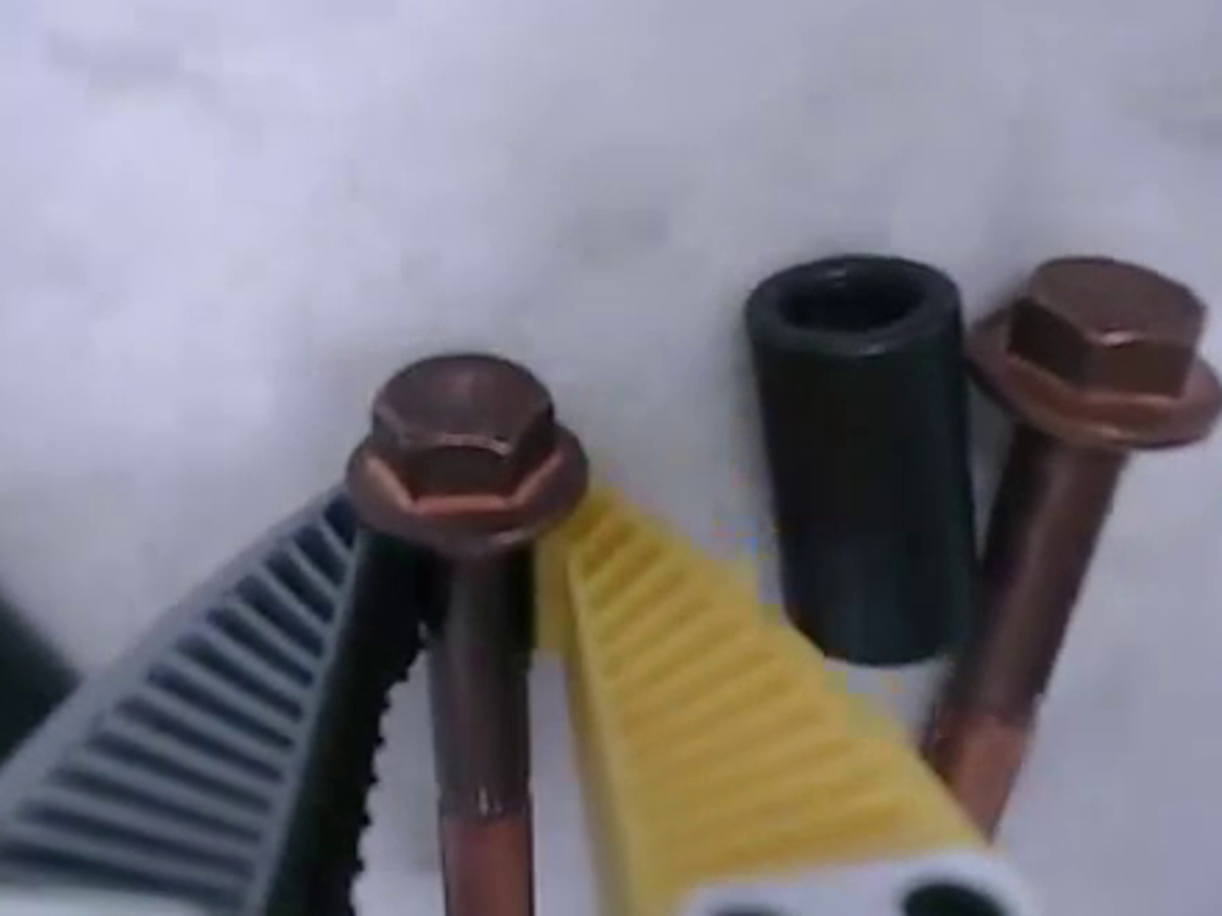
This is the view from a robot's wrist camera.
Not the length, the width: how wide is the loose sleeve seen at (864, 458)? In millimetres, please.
17 millimetres
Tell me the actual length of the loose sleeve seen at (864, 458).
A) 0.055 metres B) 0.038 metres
B)
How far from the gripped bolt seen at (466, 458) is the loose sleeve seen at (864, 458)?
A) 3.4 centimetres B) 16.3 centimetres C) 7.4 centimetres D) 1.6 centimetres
A)
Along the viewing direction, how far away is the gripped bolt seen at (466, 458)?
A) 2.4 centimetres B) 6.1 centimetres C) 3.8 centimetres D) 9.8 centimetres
D)
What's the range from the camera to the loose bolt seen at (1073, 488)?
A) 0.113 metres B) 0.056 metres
A)
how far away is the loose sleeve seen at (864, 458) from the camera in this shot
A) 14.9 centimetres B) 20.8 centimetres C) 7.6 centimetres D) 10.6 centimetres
D)
